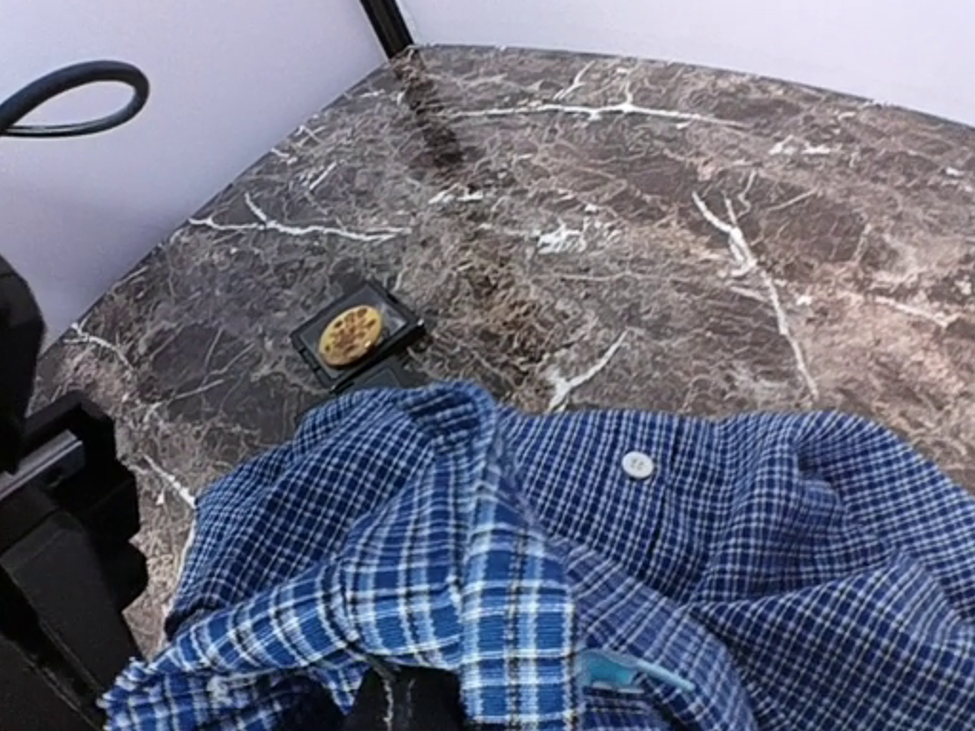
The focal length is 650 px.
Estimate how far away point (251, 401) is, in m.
0.413
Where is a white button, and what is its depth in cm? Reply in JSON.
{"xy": [637, 464], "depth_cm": 24.4}
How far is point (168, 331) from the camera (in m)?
0.513
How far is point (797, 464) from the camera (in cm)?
21.4
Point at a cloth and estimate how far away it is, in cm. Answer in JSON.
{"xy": [793, 562], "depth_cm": 19.8}
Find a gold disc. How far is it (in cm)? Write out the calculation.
Location: (354, 331)
Endpoints: (325, 361), (377, 310)
Apparent span = sqrt((377 - 325)^2 + (361 - 310)^2) = 73 px
Physical span: about 4.4 cm
Depth = focal length * physical span / apparent span = 650 * 4.4 / 73 = 39.2 cm
